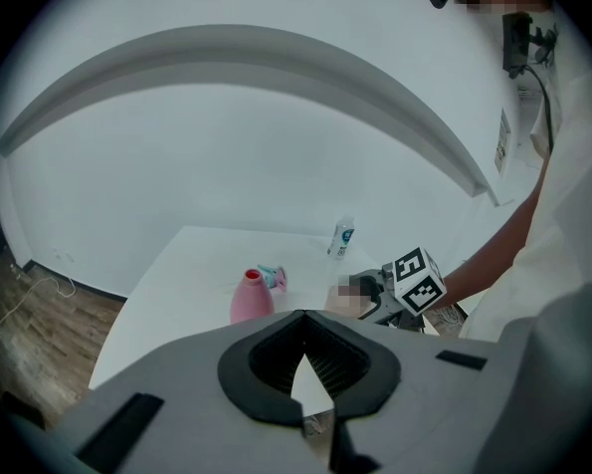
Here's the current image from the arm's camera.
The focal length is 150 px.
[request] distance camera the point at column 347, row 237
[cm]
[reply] 52.0
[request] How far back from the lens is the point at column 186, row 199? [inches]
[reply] 22.1
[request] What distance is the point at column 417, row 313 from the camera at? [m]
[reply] 0.188
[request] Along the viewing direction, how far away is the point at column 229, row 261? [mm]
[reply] 445
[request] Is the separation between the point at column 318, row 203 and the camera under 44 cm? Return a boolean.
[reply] False
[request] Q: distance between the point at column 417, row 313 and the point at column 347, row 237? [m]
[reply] 0.355
